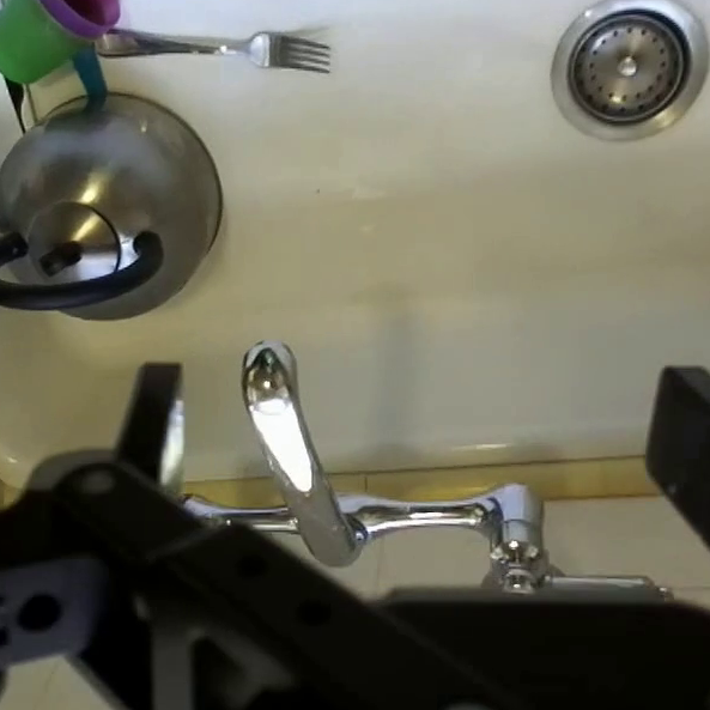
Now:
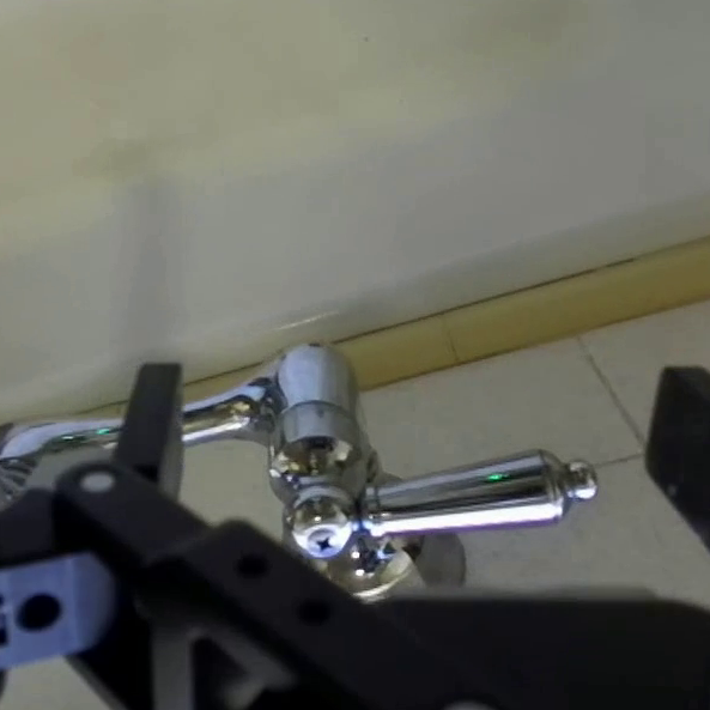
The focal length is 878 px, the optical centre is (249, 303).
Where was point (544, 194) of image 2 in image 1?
hidden
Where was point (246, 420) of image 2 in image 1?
[479, 520]
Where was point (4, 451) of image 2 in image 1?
[341, 509]
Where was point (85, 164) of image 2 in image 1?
[357, 295]
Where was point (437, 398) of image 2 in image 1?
[589, 518]
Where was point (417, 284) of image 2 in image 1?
[587, 435]
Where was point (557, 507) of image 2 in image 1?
hidden
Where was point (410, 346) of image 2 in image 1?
[575, 478]
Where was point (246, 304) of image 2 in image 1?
[463, 424]
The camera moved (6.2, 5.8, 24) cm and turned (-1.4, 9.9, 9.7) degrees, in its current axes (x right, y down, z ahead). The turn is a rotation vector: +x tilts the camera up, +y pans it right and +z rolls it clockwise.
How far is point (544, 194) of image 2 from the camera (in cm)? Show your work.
Same point in image 1: hidden, so can't triangulate
Estimated depth ≈ 46.5 cm
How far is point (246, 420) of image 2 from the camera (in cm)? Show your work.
Same point in image 1: (479, 520)
Lens distortion: small
Without the rotation = (479, 520) rotated by (1.4, -9.9, -9.7) degrees = (352, 463)
Disparity in x = 352 - 246 = 106 px
Pixels from centre = 352 - 249 = 103 px
Depth = (focal length * move right - pixels from centre * move ahead) / disparity = (878 * 6.2 - 103 * 24) / 106 = (5443.6 - 2472) / 106 = 2971.6 / 106 = 28.0 cm
